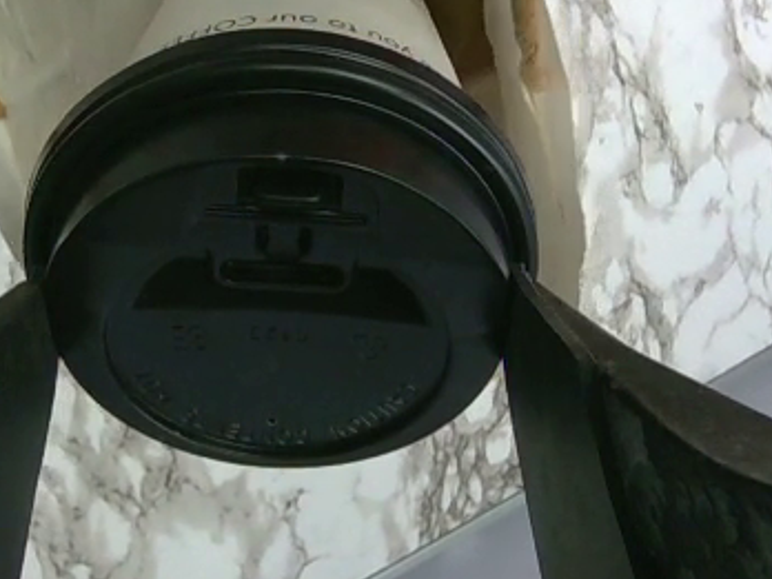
1. Not the length, the width: how wide is the black lid (inches)?
~3.3 in.
2. what depth is the black lid at
(in inches)
~5.1 in.
